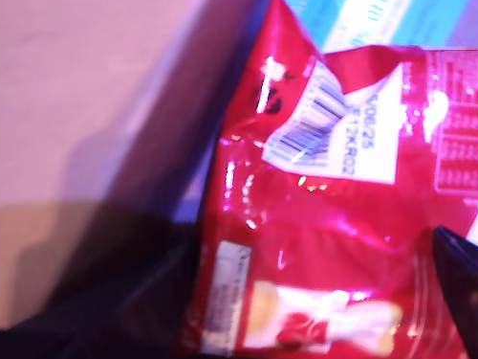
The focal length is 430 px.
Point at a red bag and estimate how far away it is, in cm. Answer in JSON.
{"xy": [345, 157], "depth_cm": 13.4}
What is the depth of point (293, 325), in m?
0.126
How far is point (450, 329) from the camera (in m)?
0.131
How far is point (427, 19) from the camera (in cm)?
16.1
